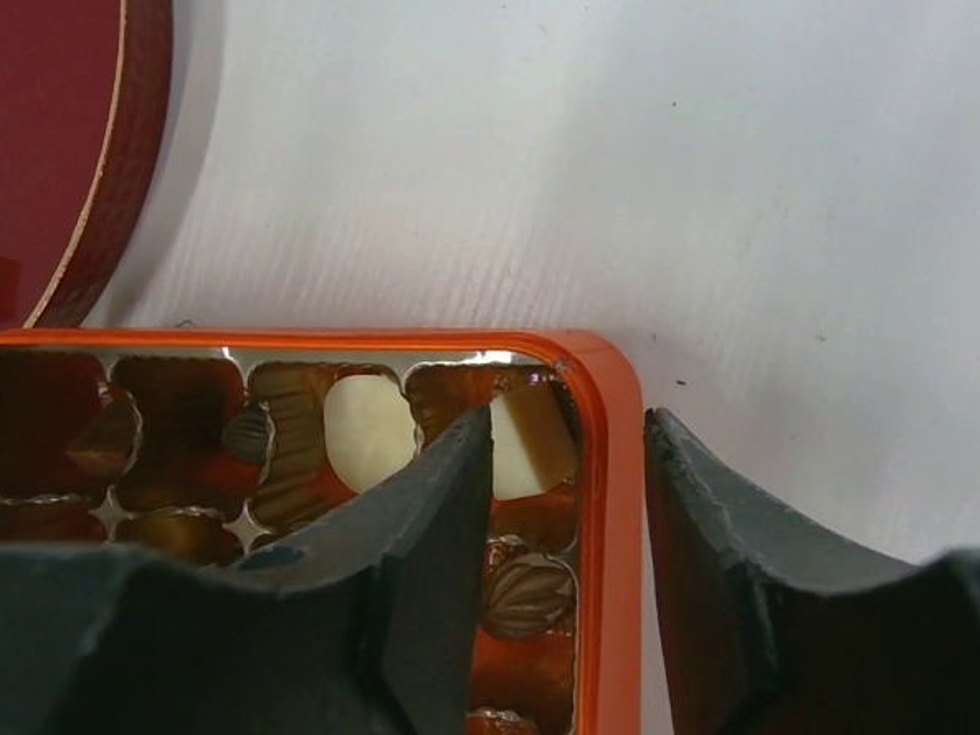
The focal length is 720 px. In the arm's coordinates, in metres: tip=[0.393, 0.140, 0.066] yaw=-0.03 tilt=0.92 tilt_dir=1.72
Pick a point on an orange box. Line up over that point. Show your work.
Orange box: at (569, 354)
Spot straight below the gripper: (569, 419)
Offset right in the image ≈ 0.000 m
Offset up in the image ≈ 0.014 m
Image right, in the arm's axes = (cos(yaw), sin(yaw)) = (cos(-0.03), sin(-0.03)) = (1.000, -0.030)
Image up, in the arm's axes = (-sin(yaw), cos(yaw)) = (0.030, 1.000)
Move = offset right · image right + offset up · image up = 0.000 · (1.000, -0.030) + 0.014 · (0.030, 1.000) = (0.000, 0.014) m
New position = tip + move = (0.393, 0.140) + (0.000, 0.014) = (0.393, 0.154) m
Length of the move = √(0.000² + 0.014²) = 0.014 m
Already lined up (within 0.02 m)? 0.014 < 0.02, so yes
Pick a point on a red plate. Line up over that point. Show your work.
Red plate: at (23, 25)
Spot straight below the gripper: (569, 419)
Offset right in the image ≈ -0.207 m
Offset up in the image ≈ 0.129 m
Image right, in the arm's axes = (cos(yaw), sin(yaw)) = (cos(-0.03), sin(-0.03)) = (1.000, -0.030)
Image up, in the arm's axes = (-sin(yaw), cos(yaw)) = (0.030, 1.000)
Move = offset right · image right + offset up · image up = -0.207 · (1.000, -0.030) + 0.129 · (0.030, 1.000) = (-0.203, 0.135) m
New position = tip + move = (0.393, 0.140) + (-0.203, 0.135) = (0.190, 0.275) m
Length of the move = √((-0.203)² + 0.135²) = 0.244 m
Already lined up (within 0.02 m)? 0.244 ≥ 0.02, so no
